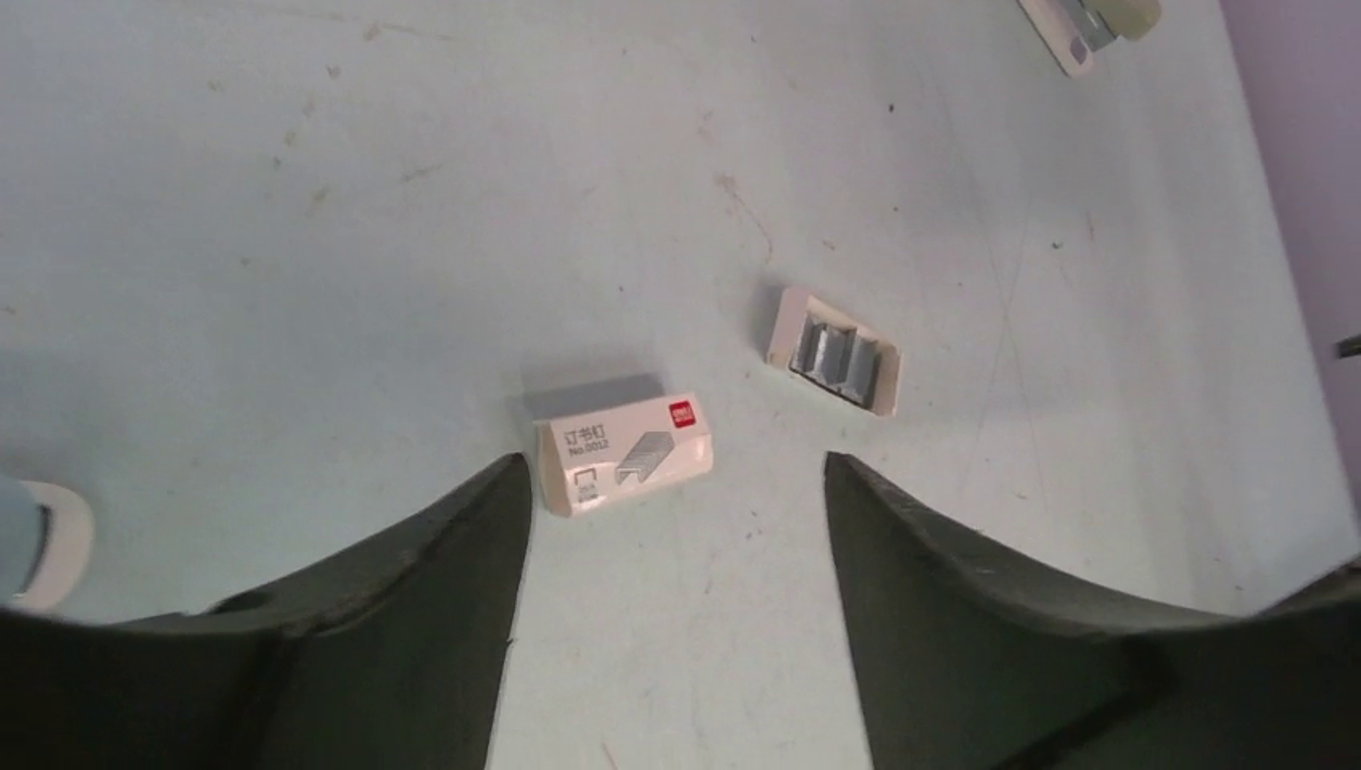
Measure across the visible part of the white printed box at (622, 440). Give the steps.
Real span ~ 2.8 cm
Endpoints: (616, 408), (633, 494)
Span in the image = sqrt((633 - 616)**2 + (494 - 408)**2) = 88 px
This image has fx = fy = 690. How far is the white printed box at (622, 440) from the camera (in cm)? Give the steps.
Distance = focal length * real span / span in the image = 690 * 2.8 / 88 = 22.0 cm
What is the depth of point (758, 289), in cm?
28.2
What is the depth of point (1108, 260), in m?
0.436
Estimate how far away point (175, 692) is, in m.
0.049
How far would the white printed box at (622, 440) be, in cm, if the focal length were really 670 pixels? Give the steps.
Distance = focal length * real span / span in the image = 670 * 2.8 / 88 = 21.3 cm
